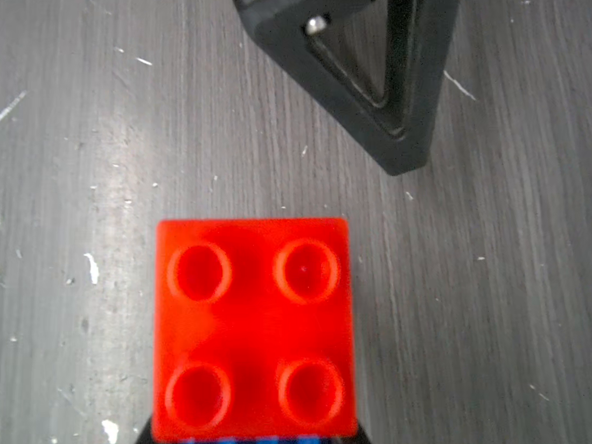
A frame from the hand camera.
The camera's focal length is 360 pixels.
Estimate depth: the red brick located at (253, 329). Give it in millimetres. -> 67 millimetres
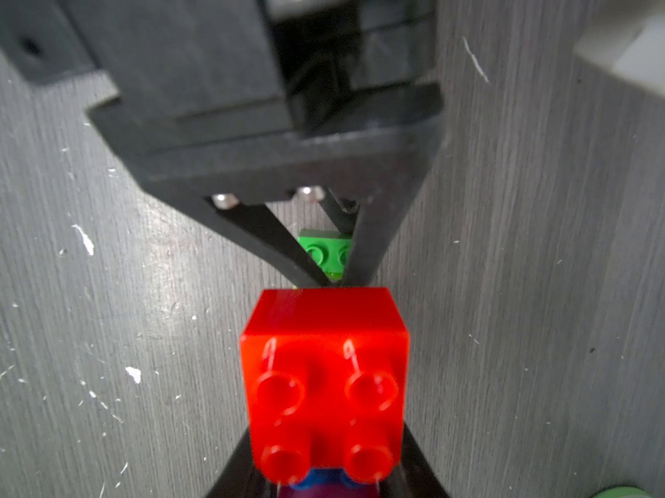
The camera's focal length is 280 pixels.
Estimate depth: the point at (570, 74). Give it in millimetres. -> 138 millimetres
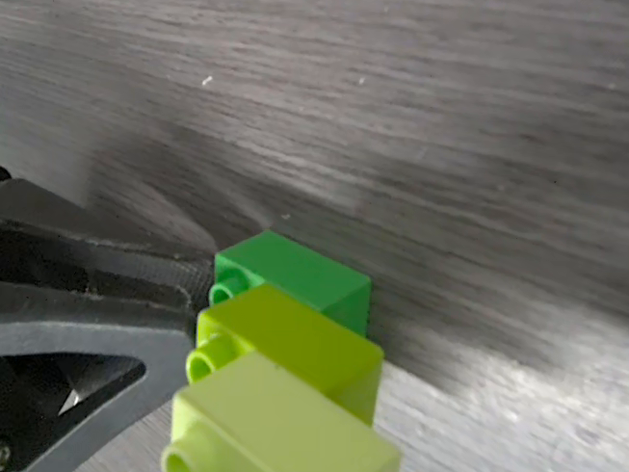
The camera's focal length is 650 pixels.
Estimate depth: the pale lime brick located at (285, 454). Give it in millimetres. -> 102 millimetres
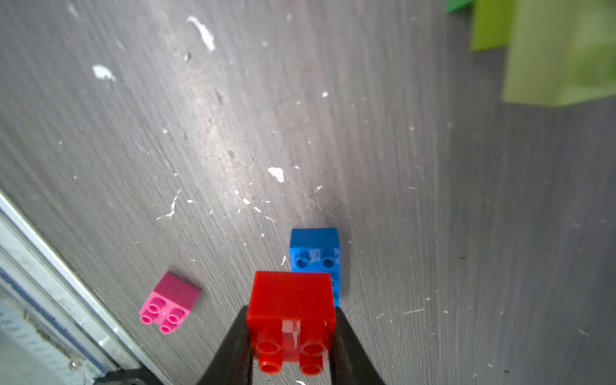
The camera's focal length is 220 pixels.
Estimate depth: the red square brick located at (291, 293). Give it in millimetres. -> 82 millimetres
